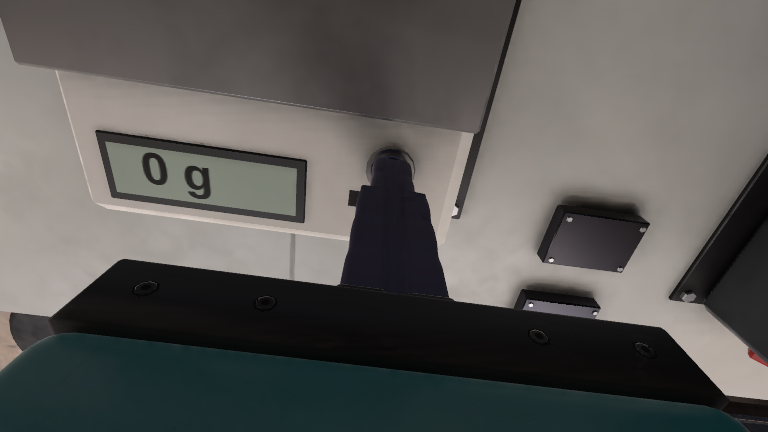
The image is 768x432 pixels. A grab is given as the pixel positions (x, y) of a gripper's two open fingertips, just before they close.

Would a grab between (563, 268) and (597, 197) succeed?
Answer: Yes

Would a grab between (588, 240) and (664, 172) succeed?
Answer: No

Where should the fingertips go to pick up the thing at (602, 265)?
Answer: [[571, 269], [606, 199]]

